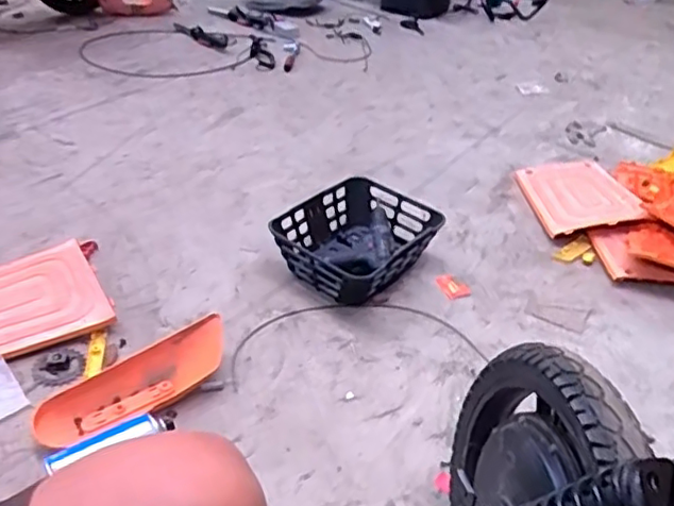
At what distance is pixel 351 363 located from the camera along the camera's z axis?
122.7 cm

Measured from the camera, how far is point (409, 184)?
1.876 metres

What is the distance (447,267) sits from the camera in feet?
5.037

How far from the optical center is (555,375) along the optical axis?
686mm

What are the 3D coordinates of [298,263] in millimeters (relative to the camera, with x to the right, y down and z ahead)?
(-87, 23, 1421)

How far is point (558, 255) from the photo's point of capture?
1612 millimetres

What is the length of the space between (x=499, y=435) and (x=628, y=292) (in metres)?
0.839

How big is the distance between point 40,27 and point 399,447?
2.045 metres

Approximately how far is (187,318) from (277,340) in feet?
0.615

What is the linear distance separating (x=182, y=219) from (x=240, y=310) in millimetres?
354

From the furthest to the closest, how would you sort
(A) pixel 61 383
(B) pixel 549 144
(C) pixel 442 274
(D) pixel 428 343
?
(B) pixel 549 144, (C) pixel 442 274, (D) pixel 428 343, (A) pixel 61 383

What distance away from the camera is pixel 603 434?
1.978ft

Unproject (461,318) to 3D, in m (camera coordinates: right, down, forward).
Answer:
(0.273, 0.143, 1.384)

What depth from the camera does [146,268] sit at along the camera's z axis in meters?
1.354

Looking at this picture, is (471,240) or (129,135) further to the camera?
(129,135)

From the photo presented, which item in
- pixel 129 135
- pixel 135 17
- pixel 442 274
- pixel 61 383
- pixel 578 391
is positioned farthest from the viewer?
pixel 135 17

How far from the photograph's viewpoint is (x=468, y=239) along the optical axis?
1.648m

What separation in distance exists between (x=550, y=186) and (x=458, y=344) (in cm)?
77.9

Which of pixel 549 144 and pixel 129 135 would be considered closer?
pixel 129 135

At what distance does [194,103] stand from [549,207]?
1.231 metres

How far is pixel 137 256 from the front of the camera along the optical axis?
1.377 m

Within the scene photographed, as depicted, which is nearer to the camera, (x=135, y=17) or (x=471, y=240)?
(x=471, y=240)

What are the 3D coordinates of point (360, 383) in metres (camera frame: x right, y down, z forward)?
(0.045, 0.244, 1.190)
